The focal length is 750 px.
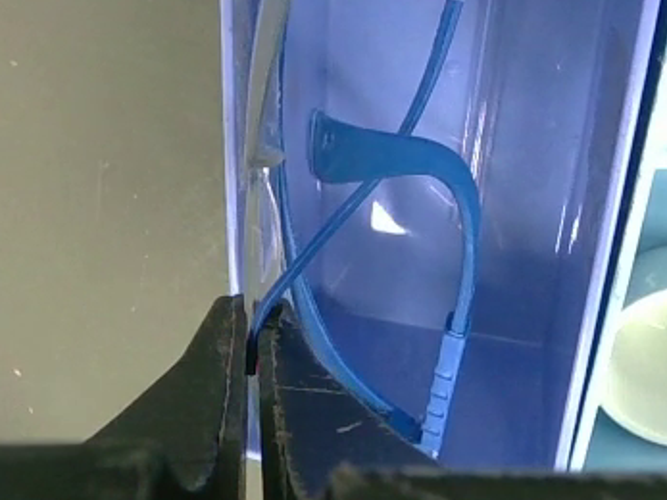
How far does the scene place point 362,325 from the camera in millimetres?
235

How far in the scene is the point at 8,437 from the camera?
1.011 ft

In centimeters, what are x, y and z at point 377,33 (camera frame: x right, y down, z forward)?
(1.2, -5.8, 20.1)

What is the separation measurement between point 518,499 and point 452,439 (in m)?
0.17

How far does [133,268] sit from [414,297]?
96mm

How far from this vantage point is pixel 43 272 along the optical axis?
10.44 inches

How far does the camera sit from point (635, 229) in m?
0.14

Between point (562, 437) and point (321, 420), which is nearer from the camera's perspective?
point (321, 420)

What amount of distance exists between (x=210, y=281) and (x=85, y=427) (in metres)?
0.10

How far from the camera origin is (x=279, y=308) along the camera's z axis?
5.29 inches

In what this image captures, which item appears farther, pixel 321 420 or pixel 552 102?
pixel 552 102

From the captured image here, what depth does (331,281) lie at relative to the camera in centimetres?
23.6

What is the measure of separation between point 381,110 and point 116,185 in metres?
0.09

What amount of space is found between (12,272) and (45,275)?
0.57 inches

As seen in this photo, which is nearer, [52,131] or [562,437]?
[562,437]

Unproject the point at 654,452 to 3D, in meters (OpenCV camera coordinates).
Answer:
(0.076, 0.048, 0.189)

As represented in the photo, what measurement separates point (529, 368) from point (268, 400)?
0.14m

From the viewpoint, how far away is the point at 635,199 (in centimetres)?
13.3

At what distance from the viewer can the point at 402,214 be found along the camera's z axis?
221 millimetres

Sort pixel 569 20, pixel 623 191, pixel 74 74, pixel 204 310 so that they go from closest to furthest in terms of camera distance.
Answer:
1. pixel 623 191
2. pixel 569 20
3. pixel 74 74
4. pixel 204 310

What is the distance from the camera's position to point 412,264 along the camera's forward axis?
0.23 metres

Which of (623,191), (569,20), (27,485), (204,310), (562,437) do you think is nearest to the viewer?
(27,485)

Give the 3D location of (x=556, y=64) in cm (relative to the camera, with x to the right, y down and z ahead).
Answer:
(5.6, -4.7, 19.6)
